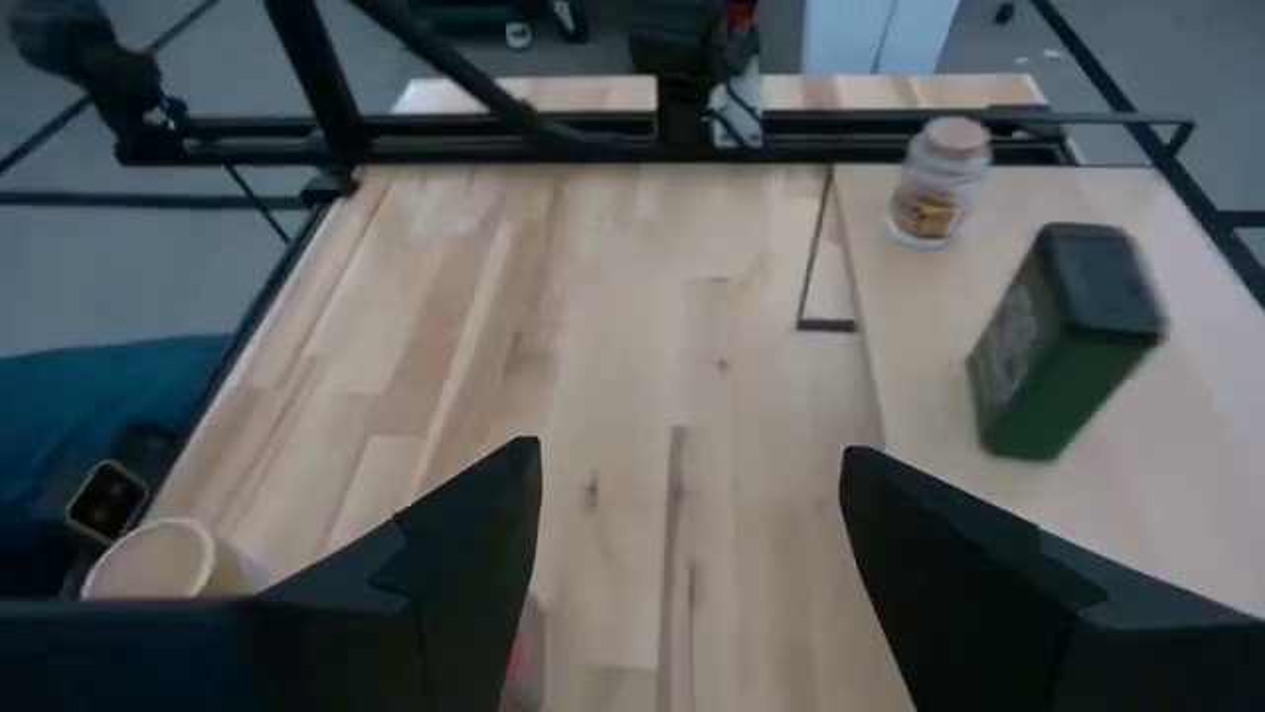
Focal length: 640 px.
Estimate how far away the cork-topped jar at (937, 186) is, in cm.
32.0
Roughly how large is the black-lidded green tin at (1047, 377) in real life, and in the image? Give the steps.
Physical size ≈ 9.6 cm
Opposite edges: (1003, 456), (1128, 236)
Apparent size = √((1128 − 1003)² + (456 − 236)²) = 253 px
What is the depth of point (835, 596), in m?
0.382
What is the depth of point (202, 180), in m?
2.006
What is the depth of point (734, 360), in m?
0.502
